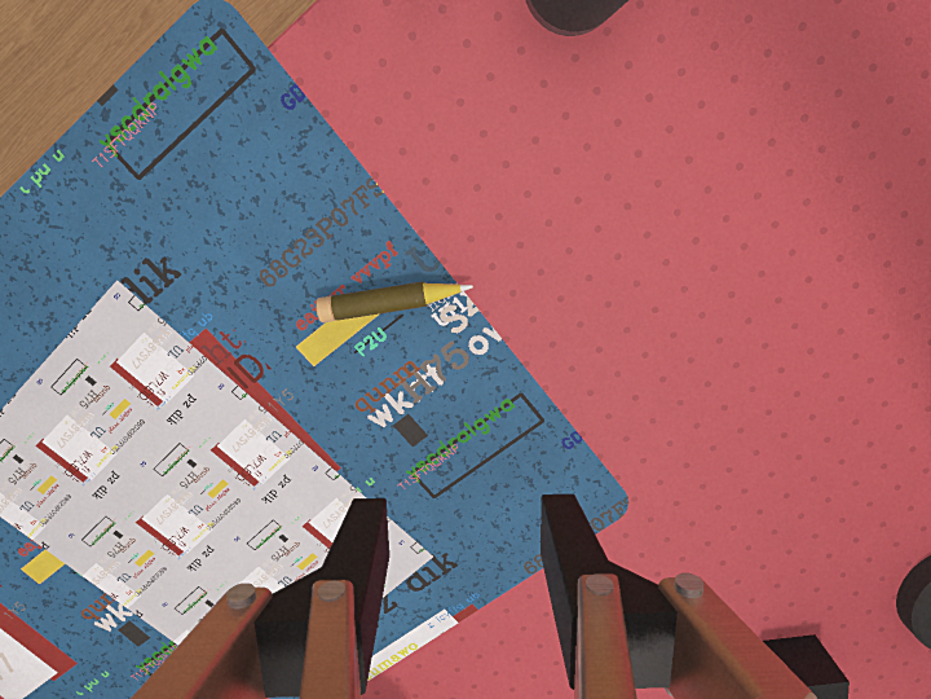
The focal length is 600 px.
Distance, please: fingertips to the sheet of paper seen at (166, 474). Report lengths in centimetres. Reply in plain English.
Answer: Roughly 37.7 centimeters.
Relative to where the hand is now, is the marker left or right? Reply in plain English.
Answer: Left, that's it.
Along the approach vector, what's the offset from the TCP to point (751, 310) in centimetres? Reply in plain English.
Answer: About 27.3 centimeters.
